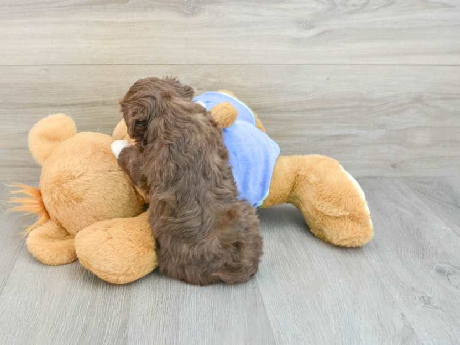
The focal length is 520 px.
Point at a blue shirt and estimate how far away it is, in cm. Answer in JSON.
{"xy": [246, 149], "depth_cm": 69.0}
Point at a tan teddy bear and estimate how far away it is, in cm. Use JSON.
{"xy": [120, 216], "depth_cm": 69.8}
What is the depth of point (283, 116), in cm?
88.2
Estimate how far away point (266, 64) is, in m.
0.84
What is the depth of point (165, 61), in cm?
83.2
